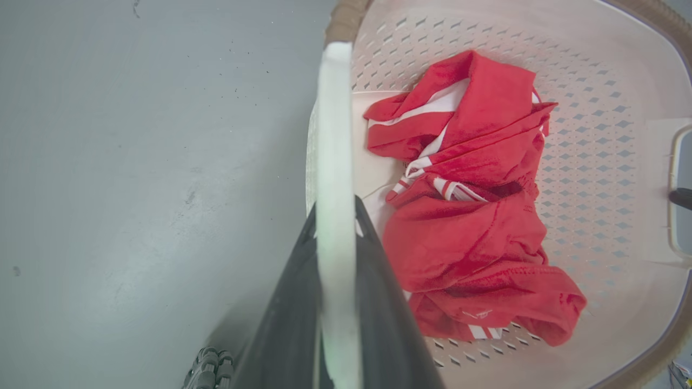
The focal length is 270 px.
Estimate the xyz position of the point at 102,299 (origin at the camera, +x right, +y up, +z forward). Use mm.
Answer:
(-255, -120, 268)

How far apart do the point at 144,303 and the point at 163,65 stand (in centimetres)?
25.5

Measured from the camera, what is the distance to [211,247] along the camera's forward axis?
0.29 meters

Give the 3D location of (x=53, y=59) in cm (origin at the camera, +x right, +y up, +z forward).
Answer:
(-29.8, 13.1, 25.1)

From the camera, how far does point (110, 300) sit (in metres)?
0.27

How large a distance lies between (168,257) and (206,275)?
44 millimetres

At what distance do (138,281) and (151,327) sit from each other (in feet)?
0.17

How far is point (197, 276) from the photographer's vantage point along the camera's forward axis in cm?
28.8

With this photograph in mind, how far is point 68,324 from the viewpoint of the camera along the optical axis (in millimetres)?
261

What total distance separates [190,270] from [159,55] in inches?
9.15

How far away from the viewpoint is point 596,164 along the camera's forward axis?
0.27m

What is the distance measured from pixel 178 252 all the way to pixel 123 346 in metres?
0.12

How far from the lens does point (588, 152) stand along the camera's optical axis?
27.1cm

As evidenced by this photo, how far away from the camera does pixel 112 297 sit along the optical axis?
10.62 inches

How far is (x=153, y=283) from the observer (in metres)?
0.28

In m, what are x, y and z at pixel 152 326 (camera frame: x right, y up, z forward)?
(-0.208, -0.152, 0.278)

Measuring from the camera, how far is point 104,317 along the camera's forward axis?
10.56 inches
